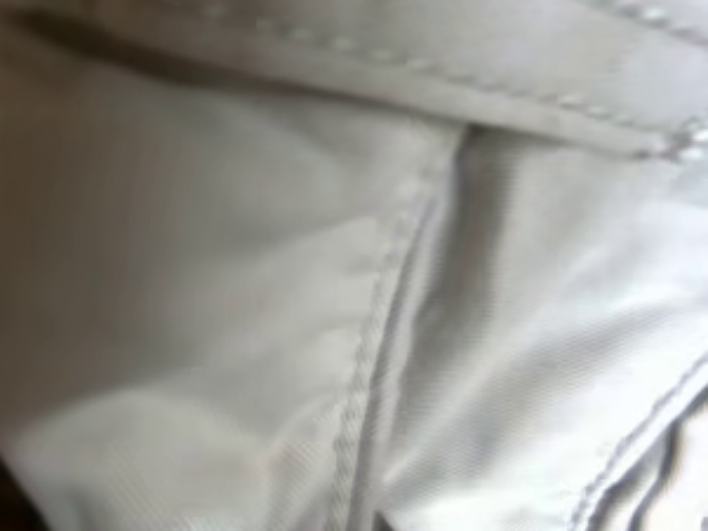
Tell me the distance between the camera and the surface at (466, 245). In centimetres, please.
10.8
Along the viewing direction, how far away is the surface at (596, 330), in centimetres?
12.4
Between the surface at (144, 182) and the surface at (490, 471), what's closest to the camera?
surface at (144, 182)
Report the point-to-point distance between the surface at (144, 182) and the surface at (490, 471). In centimetres, please.
7.0
